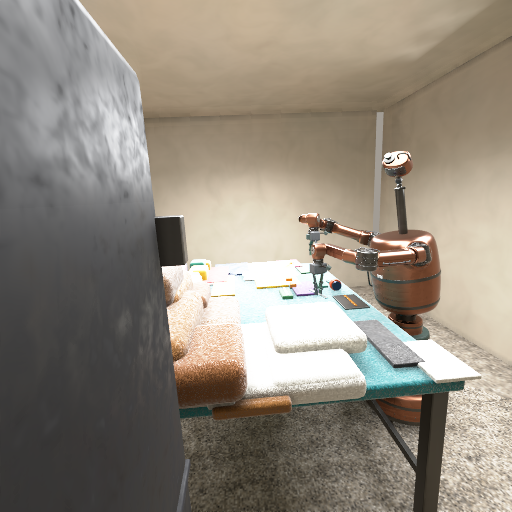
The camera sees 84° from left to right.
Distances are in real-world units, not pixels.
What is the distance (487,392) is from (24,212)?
2.822 metres

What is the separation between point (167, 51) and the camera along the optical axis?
2147 mm

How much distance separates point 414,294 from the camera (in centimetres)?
167.1

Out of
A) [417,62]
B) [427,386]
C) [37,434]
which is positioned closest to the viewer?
[37,434]

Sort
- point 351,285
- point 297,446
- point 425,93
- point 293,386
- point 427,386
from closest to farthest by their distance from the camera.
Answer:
point 293,386 < point 427,386 < point 297,446 < point 425,93 < point 351,285

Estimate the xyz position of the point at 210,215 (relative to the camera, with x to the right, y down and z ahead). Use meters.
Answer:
(-0.660, -0.587, 4.136)

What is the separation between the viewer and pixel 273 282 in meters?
2.336

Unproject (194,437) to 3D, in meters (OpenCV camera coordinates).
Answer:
(-0.391, 1.155, 1.814)

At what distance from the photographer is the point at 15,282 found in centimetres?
19.8

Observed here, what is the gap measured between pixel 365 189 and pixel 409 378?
3.606 metres

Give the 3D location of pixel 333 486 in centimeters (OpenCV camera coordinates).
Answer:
(39.9, 118.6, 146.8)

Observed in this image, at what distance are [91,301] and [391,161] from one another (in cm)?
174.8

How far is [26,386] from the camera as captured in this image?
20.2 cm

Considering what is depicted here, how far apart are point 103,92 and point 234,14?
1.893 meters

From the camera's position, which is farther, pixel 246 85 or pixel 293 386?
pixel 246 85

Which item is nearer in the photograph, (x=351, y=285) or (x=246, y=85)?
(x=246, y=85)

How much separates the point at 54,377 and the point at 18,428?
0.044 meters

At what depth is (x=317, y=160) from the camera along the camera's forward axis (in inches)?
161.33

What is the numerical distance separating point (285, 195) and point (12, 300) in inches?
161.99

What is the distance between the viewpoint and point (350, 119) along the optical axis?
13.190ft

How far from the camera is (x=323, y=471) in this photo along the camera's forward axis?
5.083 feet

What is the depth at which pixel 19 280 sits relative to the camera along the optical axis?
20.2 centimetres

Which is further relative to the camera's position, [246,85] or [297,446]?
[246,85]
